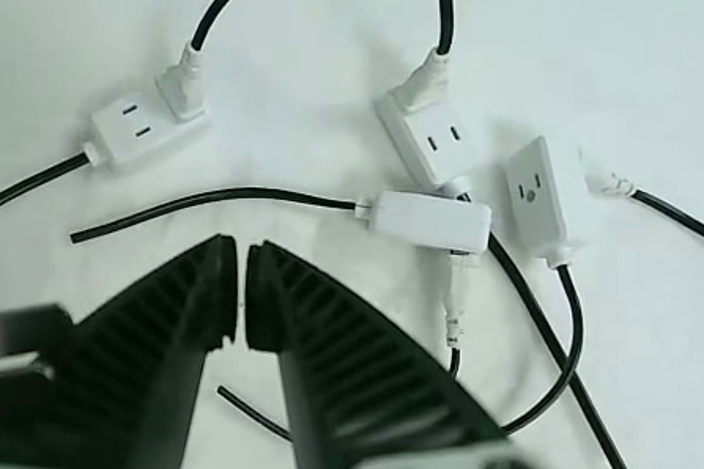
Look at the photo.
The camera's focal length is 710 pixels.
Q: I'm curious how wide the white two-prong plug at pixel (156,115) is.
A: Best guess: 3.4 centimeters.
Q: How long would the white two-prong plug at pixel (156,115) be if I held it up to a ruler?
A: 6.5 centimeters end to end.
